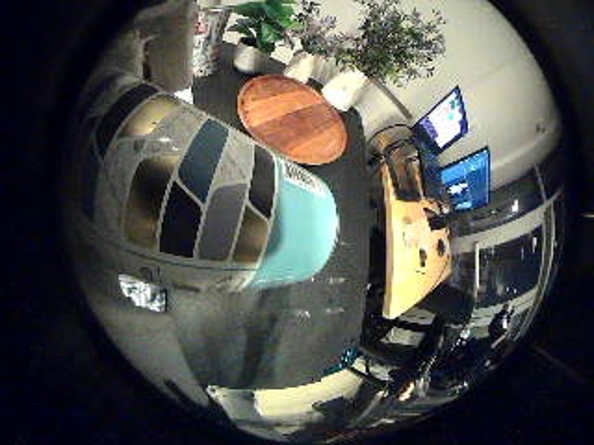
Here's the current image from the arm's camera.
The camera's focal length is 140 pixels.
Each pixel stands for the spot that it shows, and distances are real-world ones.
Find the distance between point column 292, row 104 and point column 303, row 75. About 4.7 inches, straight-line.
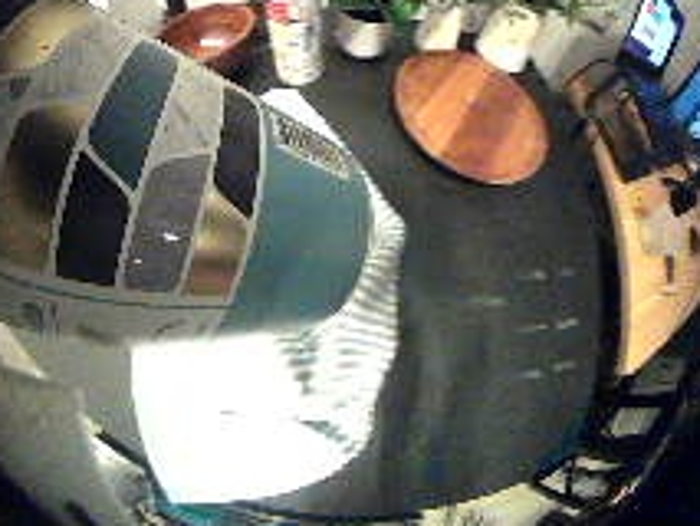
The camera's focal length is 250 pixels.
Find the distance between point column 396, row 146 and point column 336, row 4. About 9.0 inches, straight-line.
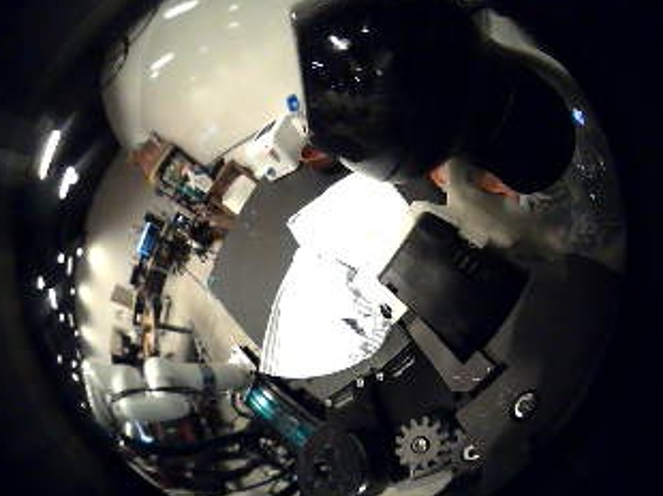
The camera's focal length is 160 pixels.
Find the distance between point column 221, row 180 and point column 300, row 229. About 47.4 inches, straight-line.
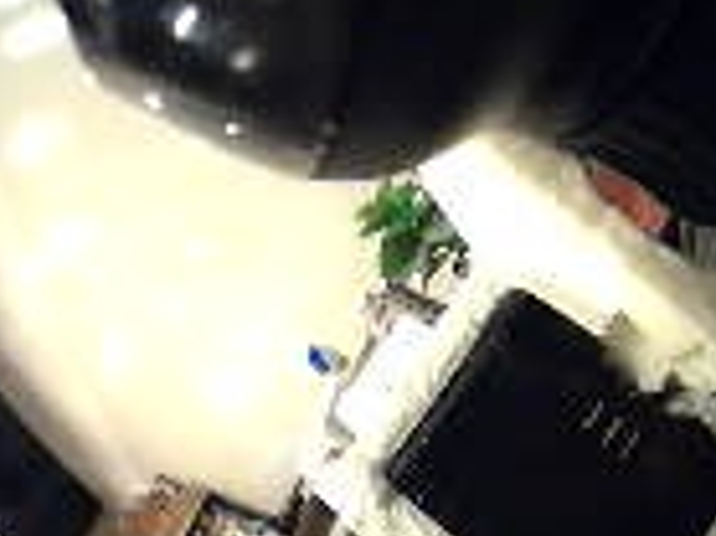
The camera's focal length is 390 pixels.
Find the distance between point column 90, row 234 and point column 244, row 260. About 23.2 inches, straight-line.
